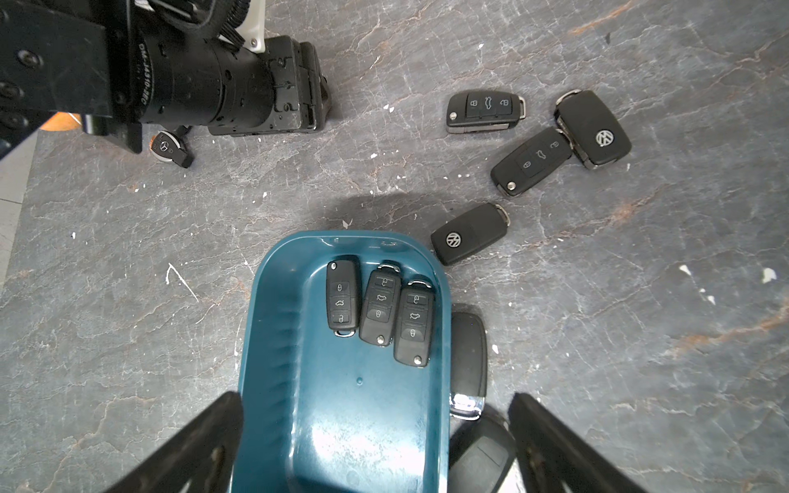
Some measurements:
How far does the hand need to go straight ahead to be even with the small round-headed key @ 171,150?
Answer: The small round-headed key @ 171,150: 31.0 centimeters.
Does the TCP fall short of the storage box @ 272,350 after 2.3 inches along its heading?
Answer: yes
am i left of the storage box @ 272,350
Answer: no
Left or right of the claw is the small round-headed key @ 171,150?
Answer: Hmm, left.
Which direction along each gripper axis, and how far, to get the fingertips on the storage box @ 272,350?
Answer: The hand-frame displacement from the fingertips to the storage box @ 272,350 is 10.0 centimeters left, 10.5 centimeters down and 12.4 centimeters forward.
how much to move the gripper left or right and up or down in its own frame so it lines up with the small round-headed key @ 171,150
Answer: It's 27.4 centimeters left and 3.3 centimeters up in the gripper's frame.
